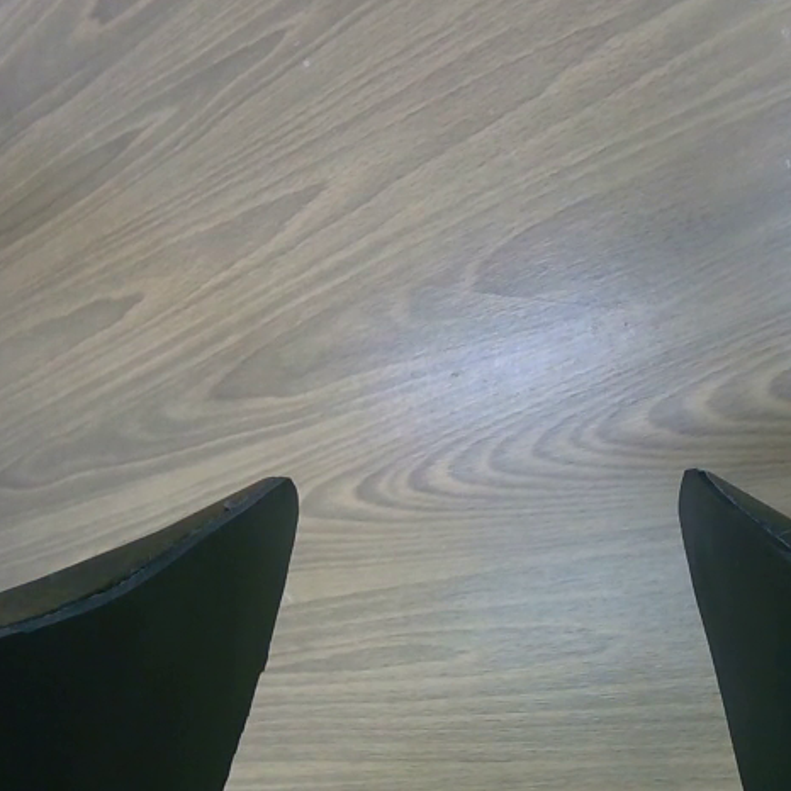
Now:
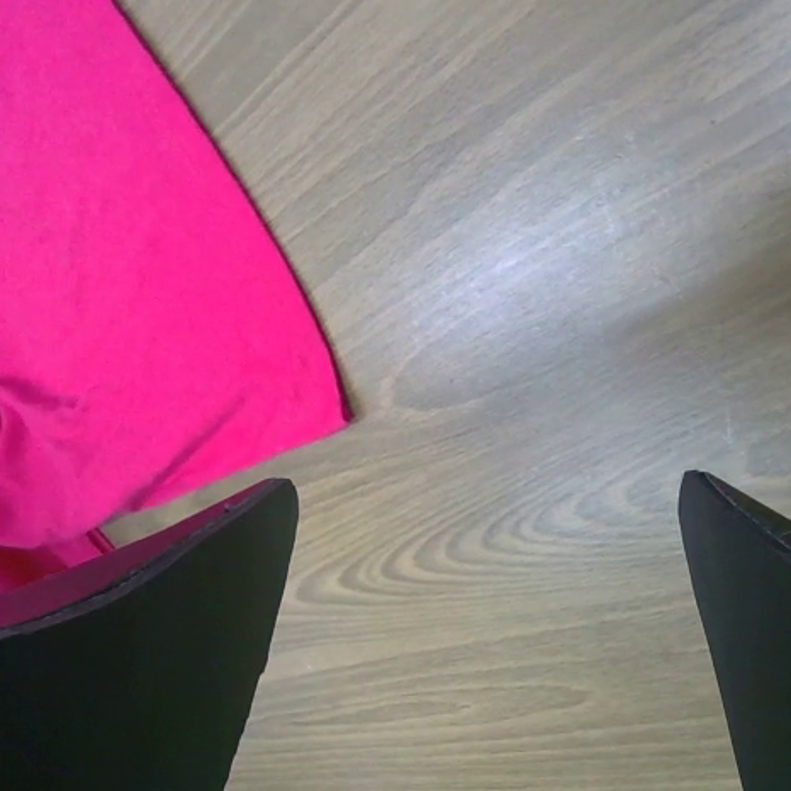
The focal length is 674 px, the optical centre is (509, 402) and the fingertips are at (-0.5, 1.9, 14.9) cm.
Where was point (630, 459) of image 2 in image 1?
[721, 359]
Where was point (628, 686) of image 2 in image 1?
[666, 629]
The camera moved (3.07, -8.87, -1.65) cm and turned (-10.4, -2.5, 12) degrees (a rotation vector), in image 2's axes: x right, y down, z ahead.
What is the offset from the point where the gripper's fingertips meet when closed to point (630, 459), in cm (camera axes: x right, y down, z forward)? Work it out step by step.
Same point in image 1: (721, 359)
Lens distortion: small
With the camera's turn undone = (721, 359) rotated by (10.4, 2.5, -12) degrees = (734, 183)
Parallax in y = 183 - 459 = -276 px
Pixels from centre = 183 - 402 = -219 px
Depth = (focal length * move down - pixels from centre * move ahead) / parallax = (674 * (-8.87) - (-219) * (-1.65)) / (-276) = (-5978.38 - 361.35) / (-276) = -6339.73 / (-276) = 23.0 cm
Right of the camera = (x - centre x) * depth / focal length = (630 - 509) * 23.0 / 674 = 4.1 cm
Down from the camera = (y - centre y) * depth / focal length = (459 - 402) * 23.0 / 674 = 1.9 cm
Offset = (right, down, depth) - fingertips = (4.1, 1.9, 23.0) - (-0.5, 1.9, 14.9) = (4.6, 0.0, 8.1) cm
Between the fingers? no
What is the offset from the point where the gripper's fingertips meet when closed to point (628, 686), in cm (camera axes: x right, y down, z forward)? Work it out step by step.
Same point in image 1: (666, 629)
Lens distortion: small
With the camera's turn undone = (666, 629) rotated by (10.4, 2.5, -12) degrees = (721, 463)
Parallax in y = 463 - 686 = -223 px
Pixels from centre = 463 - 402 = 61 px
Depth = (focal length * move down - pixels from centre * move ahead) / parallax = (674 * (-8.87) - 61 * (-1.65)) / (-223) = (-5978.38 - (-100.65)) / (-223) = -5877.73 / (-223) = 26.4 cm
Right of the camera = (x - centre x) * depth / focal length = (628 - 509) * 26.4 / 674 = 4.7 cm
Down from the camera = (y - centre y) * depth / focal length = (686 - 402) * 26.4 / 674 = 11.1 cm
Offset = (right, down, depth) - fingertips = (4.7, 11.1, 26.4) - (-0.5, 1.9, 14.9) = (5.2, 9.2, 11.5) cm
Between the fingers? no
